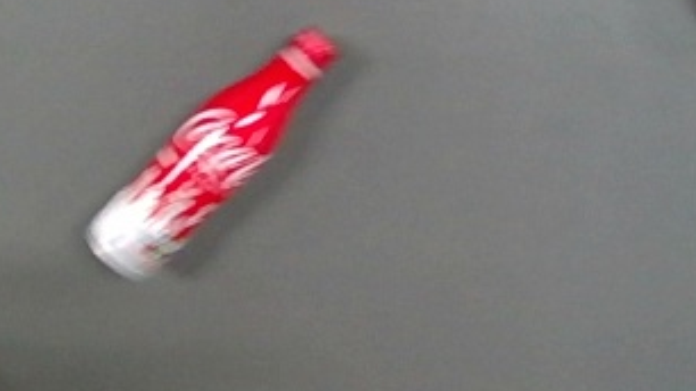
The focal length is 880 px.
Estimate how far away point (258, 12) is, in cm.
56.5
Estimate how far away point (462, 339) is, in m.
0.600
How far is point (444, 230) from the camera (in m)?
0.587
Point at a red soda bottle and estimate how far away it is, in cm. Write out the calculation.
Location: (233, 130)
Endpoints: (105, 261), (327, 39)
Apparent size = √((327 − 105)² + (261 − 39)²) = 314 px
Actual size ≈ 19.5 cm
Distance from the camera = focal length × actual size / apparent size = 880 × 19.5 / 314 = 54.6 cm
